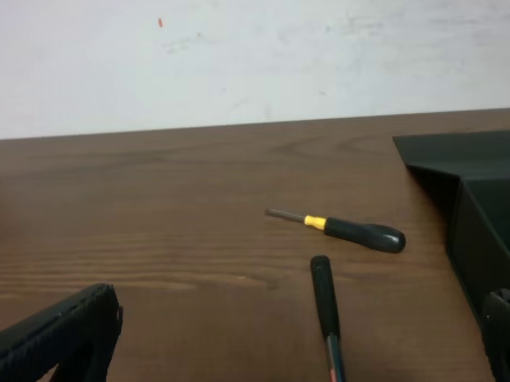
Query: Could you tell me how far to the left or right the screwdriver seen at [377, 237] is from the fingers?
a: left: 69 mm b: right: 69 mm
Result: b
Query: tcp to the screwdriver seen at [377, 237] along the approach axis, how far
a: 67 mm b: 38 mm c: 214 mm d: 120 mm
Result: c
